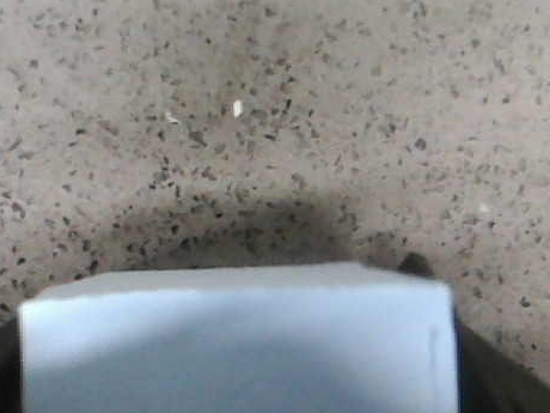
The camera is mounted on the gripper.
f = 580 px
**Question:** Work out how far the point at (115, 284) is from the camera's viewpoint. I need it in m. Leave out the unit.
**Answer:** 0.095

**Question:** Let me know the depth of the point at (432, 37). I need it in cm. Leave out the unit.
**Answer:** 14.7

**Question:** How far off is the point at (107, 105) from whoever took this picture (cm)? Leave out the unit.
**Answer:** 13.8

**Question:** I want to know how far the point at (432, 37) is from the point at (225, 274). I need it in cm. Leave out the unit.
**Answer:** 8.2

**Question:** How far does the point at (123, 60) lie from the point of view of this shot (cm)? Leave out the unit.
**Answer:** 13.9

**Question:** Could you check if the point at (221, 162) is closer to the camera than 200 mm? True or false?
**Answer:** true

